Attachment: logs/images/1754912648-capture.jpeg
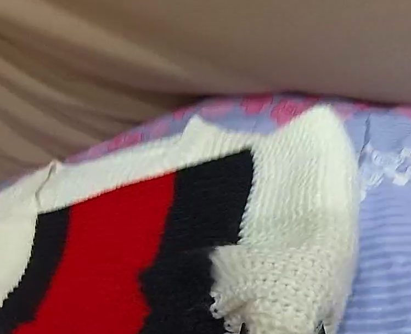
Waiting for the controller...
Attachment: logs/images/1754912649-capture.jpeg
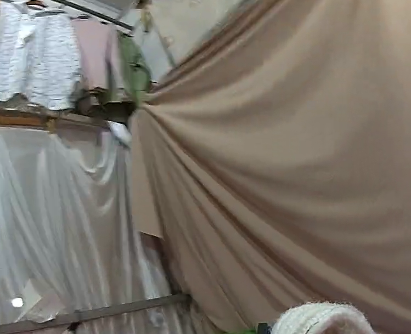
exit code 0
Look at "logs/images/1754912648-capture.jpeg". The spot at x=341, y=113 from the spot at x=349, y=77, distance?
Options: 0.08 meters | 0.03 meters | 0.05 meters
0.03 meters
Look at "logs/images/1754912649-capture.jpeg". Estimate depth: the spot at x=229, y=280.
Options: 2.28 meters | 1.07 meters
1.07 meters
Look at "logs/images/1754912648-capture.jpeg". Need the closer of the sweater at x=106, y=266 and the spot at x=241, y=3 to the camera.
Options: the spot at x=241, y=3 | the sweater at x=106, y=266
the sweater at x=106, y=266
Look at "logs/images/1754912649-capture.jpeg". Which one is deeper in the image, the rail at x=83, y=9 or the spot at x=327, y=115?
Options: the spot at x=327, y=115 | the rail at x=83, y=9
the rail at x=83, y=9
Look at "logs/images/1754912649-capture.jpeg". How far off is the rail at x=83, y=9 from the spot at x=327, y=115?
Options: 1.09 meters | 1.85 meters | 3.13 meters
1.85 meters
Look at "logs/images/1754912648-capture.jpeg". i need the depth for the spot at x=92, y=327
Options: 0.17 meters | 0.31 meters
0.17 meters
